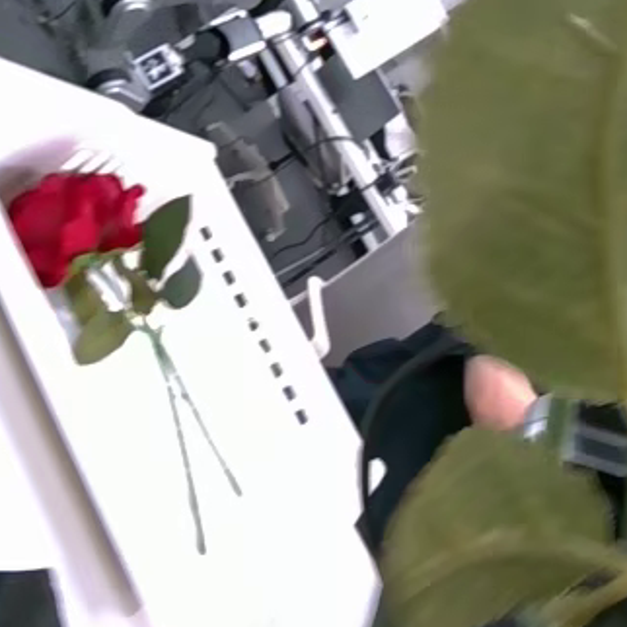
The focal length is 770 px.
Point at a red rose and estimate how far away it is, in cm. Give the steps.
Position in the image: (59, 219)
Edges: (61, 173), (99, 250)
Size in the image = sqrt((99 - 61)^2 + (250 - 173)^2) = 86 px
True size: about 6.5 cm
Depth = focal length * true size / size in the image = 770 * 6.5 / 86 = 58.2 cm
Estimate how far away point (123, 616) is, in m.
0.480
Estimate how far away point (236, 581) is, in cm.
60.5
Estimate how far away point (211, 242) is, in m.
0.754
